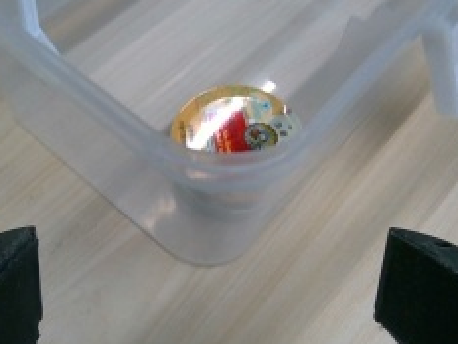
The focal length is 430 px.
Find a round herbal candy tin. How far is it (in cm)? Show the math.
Location: (233, 119)
Endpoints: (174, 119), (297, 119)
Apparent span = 297 - 174 = 123 px
Actual span ≈ 6.4 cm
Distance = focal length * actual span / apparent span = 430 * 6.4 / 123 = 22.4 cm
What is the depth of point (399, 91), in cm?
26.4
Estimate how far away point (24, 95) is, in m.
0.215
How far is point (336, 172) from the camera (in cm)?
24.1
